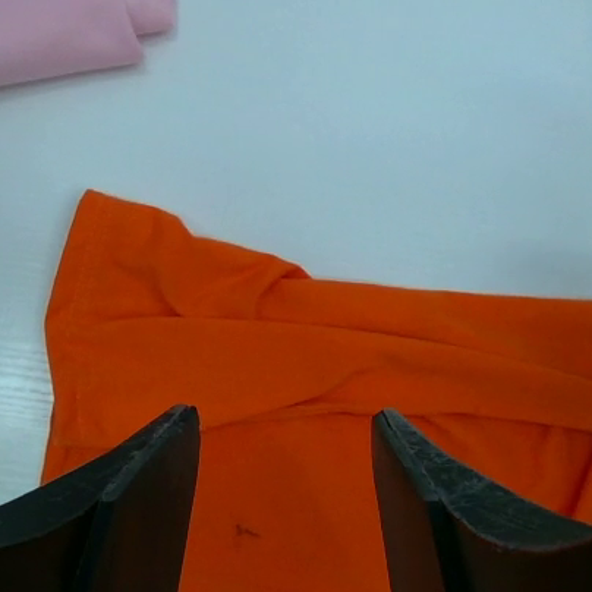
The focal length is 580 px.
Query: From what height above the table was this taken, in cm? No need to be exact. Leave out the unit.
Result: 32
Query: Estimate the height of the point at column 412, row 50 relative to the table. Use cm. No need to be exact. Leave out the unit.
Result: 0
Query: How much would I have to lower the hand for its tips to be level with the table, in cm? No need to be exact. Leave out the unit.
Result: 17
